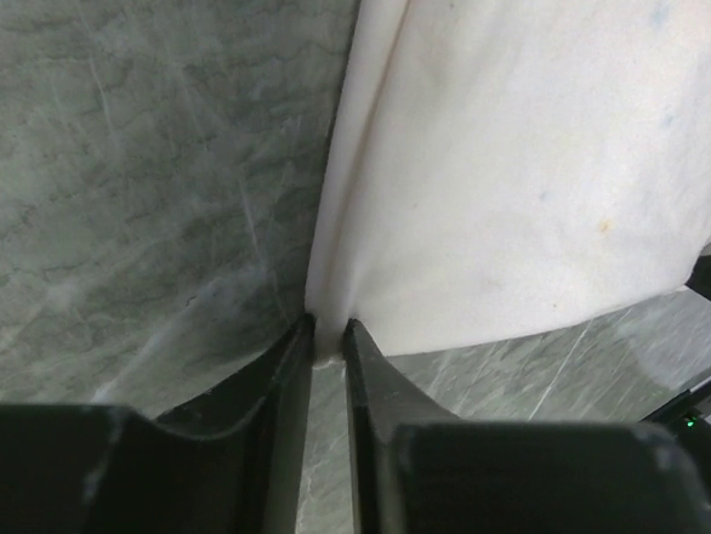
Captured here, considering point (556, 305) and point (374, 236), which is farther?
point (556, 305)

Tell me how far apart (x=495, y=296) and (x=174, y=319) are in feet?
0.38

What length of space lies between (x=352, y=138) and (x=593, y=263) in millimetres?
133

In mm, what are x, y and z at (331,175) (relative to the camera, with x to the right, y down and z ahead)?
(-6, -24, 125)

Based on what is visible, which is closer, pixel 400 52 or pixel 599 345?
pixel 400 52

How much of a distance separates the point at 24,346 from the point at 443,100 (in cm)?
12.1

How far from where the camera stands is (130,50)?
89 millimetres

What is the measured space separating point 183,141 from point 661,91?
0.540ft

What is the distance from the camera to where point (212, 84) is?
99 mm

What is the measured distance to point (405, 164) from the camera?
133 mm

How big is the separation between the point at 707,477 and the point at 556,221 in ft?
1.36

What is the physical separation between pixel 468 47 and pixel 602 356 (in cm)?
24.3

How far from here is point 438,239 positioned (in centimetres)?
15.3

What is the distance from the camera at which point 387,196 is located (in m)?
0.14

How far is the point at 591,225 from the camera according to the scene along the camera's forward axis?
0.19 m

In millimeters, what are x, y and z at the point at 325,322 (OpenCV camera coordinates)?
(-9, 17, 148)

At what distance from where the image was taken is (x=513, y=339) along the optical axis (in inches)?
8.91

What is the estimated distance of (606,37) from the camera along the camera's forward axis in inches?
5.68

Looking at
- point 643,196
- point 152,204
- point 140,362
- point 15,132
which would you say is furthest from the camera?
point 643,196

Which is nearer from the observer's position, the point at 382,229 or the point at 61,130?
the point at 61,130

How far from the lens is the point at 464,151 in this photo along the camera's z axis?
0.14m

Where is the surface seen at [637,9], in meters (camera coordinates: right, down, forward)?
(0.086, -0.078, 0.145)

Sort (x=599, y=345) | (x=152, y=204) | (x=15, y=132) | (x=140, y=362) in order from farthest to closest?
1. (x=599, y=345)
2. (x=140, y=362)
3. (x=152, y=204)
4. (x=15, y=132)
